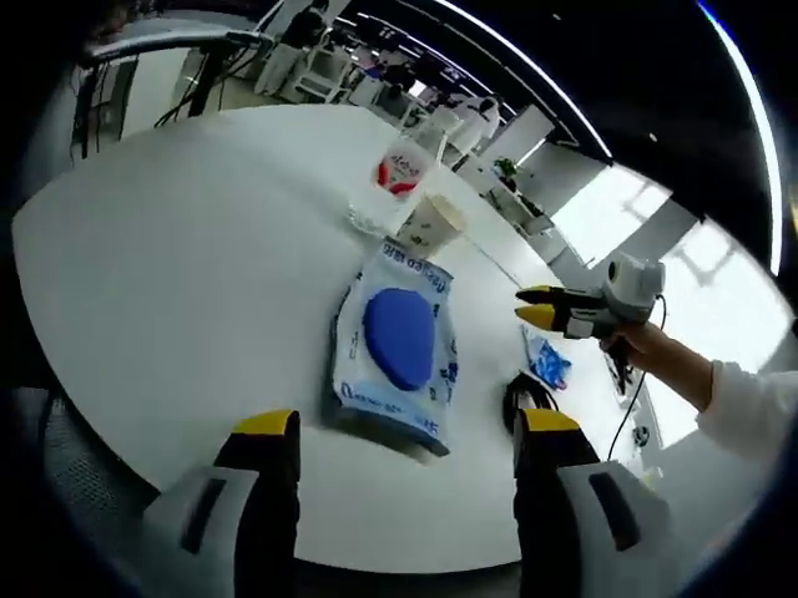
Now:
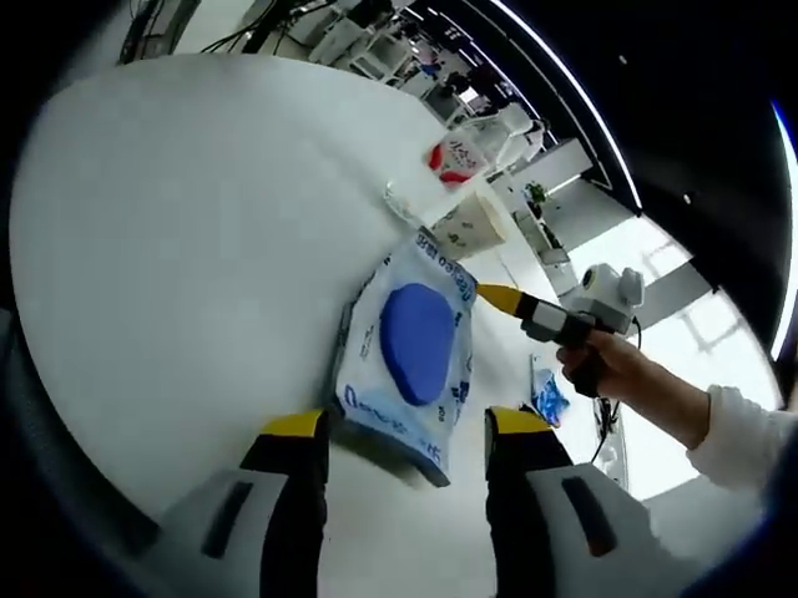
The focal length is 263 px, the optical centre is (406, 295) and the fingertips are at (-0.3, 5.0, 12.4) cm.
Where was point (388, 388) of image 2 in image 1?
[379, 378]
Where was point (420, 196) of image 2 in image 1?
[378, 209]
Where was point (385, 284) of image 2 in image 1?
[361, 296]
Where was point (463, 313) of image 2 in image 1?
[440, 304]
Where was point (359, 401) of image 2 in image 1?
[354, 393]
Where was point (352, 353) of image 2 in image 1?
[342, 357]
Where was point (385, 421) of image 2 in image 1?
[380, 406]
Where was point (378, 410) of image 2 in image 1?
[372, 398]
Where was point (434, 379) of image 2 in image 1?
[421, 365]
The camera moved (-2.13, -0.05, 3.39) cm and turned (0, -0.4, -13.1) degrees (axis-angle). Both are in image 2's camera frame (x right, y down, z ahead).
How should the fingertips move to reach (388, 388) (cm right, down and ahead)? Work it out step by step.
In image 1: (379, 378)
Lens distortion: small
Corrected for the turn = (379, 378) rotated by (0, 0.4, 13.1) degrees = (363, 370)
Disparity in x = 363 - 388 = -25 px
Pixels from centre = 363 - 406 = -43 px
Depth = (focal length × move right - pixels from centre × move ahead) / disparity = (263 × (-2.13) - (-43) × 3.39) / (-25) = (-560.19 - (-145.77)) / (-25) = -414.42 / (-25) = 16.6 cm
Right of the camera ≈ -1.2 cm
Down from the camera ≈ 6.1 cm
From the fingertips = (right, down, depth) - fingertips = (-1.2, 6.1, 16.6) - (-0.3, 5.0, 12.4) = (-0.9, 1.1, 4.2) cm
Would the fingertips close on that exact spot? no
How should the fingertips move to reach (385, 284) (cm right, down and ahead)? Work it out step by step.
In image 1: (361, 296)
Lens distortion: small
Corrected for the turn = (361, 296) rotated by (0, 0.4, 13.1) degrees = (364, 286)
Disparity in x = 364 - 385 = -21 px
Pixels from centre = 364 - 406 = -42 px
Depth = (focal length × move right - pixels from centre × move ahead) / disparity = (263 × (-2.13) - (-42) × 3.39) / (-21) = (-560.19 - (-142.38)) / (-21) = -417.81 / (-21) = 19.9 cm
Right of the camera = (x - centre x) × depth / focal length = (385 - 406) × 19.9 / 263 = -1.6 cm
Down from the camera = (y - centre y) × depth / focal length = (284 - 295) × 19.9 / 263 = -0.8 cm
From the fingertips = (right, down, depth) - fingertips = (-1.6, -0.8, 19.9) - (-0.3, 5.0, 12.4) = (-1.3, -5.8, 7.5) cm
Would the fingertips close on that exact spot? no
